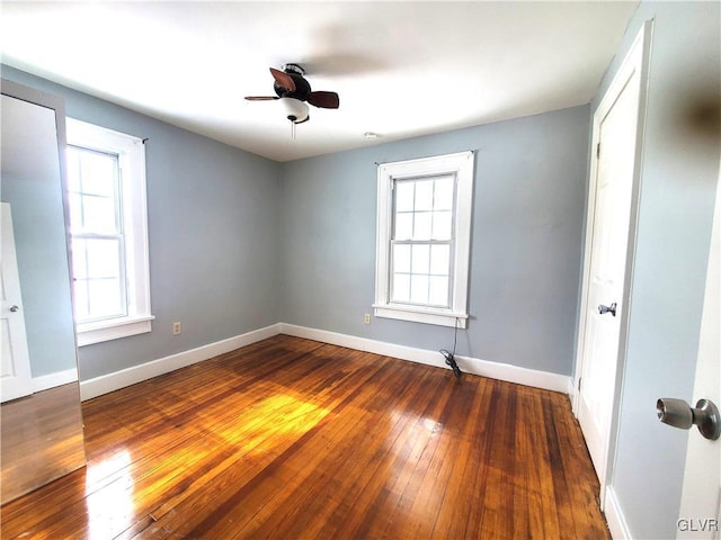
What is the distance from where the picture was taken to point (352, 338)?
3.50 m

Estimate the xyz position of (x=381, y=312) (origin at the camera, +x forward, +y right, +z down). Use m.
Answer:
(3.29, 0.25, 0.50)

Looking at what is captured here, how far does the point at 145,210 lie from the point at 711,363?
11.2ft

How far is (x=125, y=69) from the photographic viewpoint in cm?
185

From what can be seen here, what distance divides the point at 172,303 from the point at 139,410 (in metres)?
1.04

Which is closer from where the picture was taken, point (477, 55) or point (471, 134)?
point (477, 55)

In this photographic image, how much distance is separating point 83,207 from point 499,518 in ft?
11.5

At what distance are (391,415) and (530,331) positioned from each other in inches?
58.5

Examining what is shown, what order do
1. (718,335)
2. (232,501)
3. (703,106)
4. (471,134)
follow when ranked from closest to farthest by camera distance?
1. (718,335)
2. (703,106)
3. (232,501)
4. (471,134)

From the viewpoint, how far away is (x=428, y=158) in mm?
2906

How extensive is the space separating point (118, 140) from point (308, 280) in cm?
233

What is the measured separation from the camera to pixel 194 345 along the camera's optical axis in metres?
3.02

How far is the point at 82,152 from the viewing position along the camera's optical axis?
2270 mm

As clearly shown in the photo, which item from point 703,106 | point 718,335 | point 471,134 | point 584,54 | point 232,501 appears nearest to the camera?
point 718,335

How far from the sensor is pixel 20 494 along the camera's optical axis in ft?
4.58

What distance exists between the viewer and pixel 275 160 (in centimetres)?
381

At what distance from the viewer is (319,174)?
11.8 feet

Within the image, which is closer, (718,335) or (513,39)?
(718,335)

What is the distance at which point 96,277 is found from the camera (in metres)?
2.41

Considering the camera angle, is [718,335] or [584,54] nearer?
[718,335]

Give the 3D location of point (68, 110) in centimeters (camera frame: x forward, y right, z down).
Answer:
(209, -219, -119)

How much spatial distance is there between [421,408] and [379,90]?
247 centimetres

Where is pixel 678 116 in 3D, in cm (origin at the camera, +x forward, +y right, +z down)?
(94, 108, -52)
